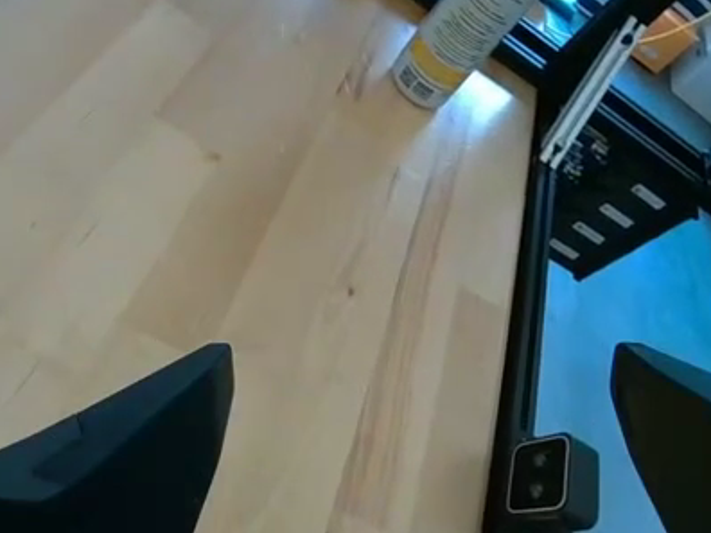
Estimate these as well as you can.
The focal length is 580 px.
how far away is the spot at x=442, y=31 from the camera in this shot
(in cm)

44.6 centimetres

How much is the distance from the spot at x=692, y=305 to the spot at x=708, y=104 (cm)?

143.6 centimetres

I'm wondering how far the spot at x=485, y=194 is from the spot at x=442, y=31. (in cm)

13.4 centimetres

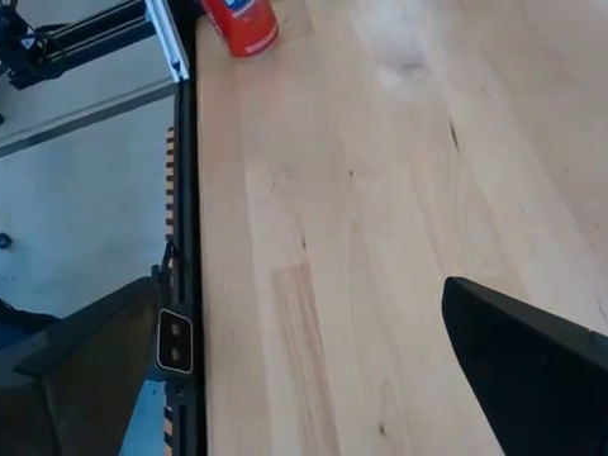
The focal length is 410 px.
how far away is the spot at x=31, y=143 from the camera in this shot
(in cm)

179.3 centimetres

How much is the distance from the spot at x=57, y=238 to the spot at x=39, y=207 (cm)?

21.8 centimetres

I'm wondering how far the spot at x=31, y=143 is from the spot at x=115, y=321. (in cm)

214.8 centimetres

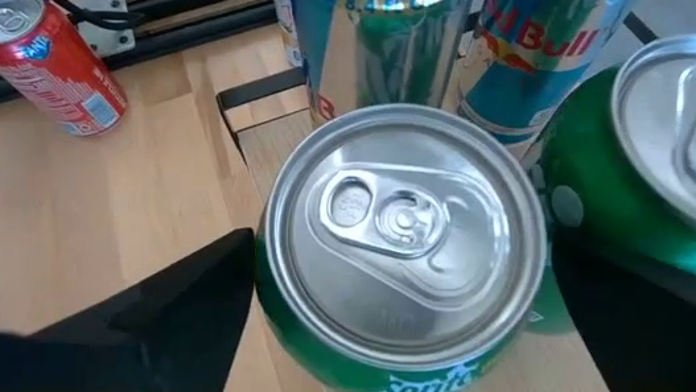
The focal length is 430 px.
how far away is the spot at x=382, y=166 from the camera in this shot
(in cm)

9.5 centimetres

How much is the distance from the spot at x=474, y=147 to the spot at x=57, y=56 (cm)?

35.7 centimetres

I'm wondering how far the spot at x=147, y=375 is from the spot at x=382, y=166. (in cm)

5.8 centimetres

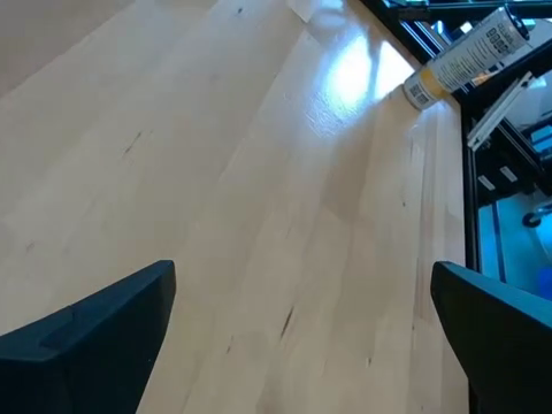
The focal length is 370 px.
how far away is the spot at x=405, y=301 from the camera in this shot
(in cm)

37.2 centimetres

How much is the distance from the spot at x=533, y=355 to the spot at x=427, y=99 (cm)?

54.8 centimetres

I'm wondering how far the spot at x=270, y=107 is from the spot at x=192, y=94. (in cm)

8.5 centimetres

